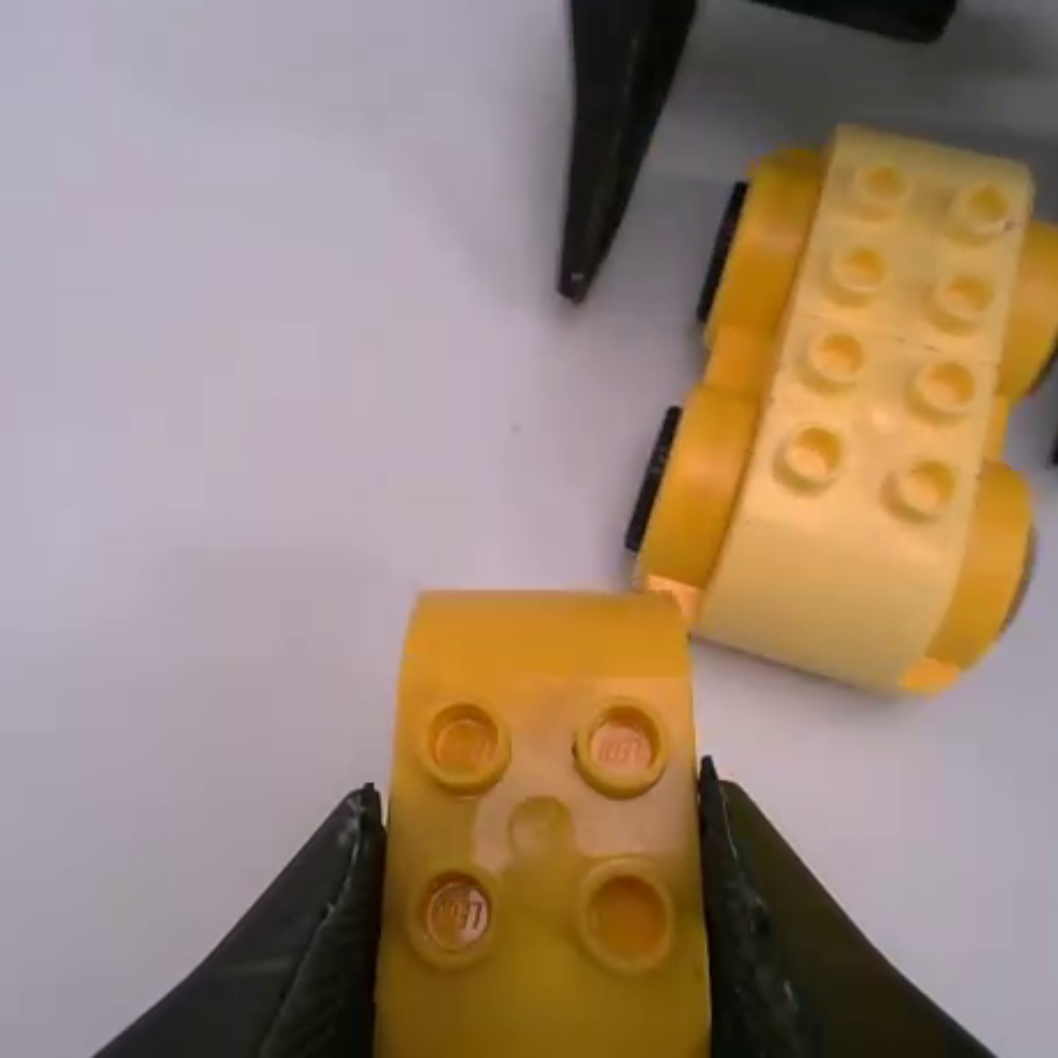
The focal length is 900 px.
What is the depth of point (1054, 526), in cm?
16.8
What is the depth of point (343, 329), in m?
0.187
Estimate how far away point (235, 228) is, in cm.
19.5
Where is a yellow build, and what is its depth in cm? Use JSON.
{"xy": [843, 529], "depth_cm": 13.0}
